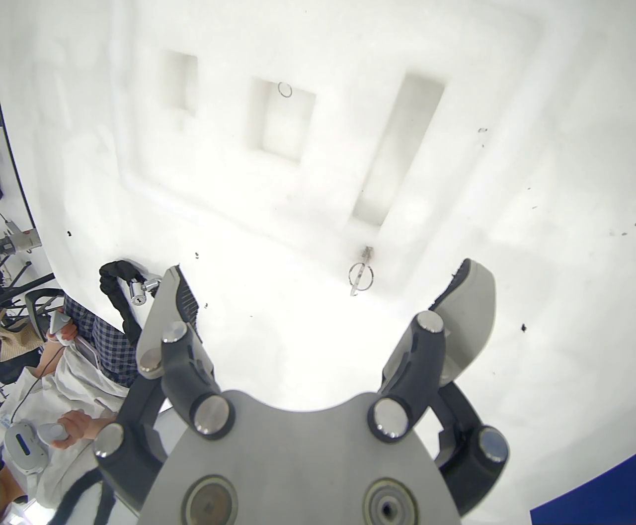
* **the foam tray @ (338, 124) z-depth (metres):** 0.15
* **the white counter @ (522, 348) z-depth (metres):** 0.19
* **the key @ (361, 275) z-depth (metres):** 0.18
